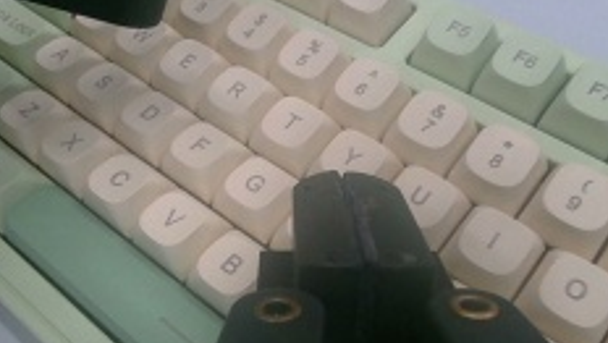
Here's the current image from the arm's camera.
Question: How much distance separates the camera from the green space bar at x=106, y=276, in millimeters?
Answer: 127

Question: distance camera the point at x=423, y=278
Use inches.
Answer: 2.7

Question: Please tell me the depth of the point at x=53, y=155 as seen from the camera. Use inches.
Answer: 5.7

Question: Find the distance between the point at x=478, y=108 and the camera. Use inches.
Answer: 5.8

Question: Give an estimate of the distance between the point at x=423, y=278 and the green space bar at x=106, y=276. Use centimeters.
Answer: 8.4

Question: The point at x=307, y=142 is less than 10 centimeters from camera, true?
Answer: Nope.

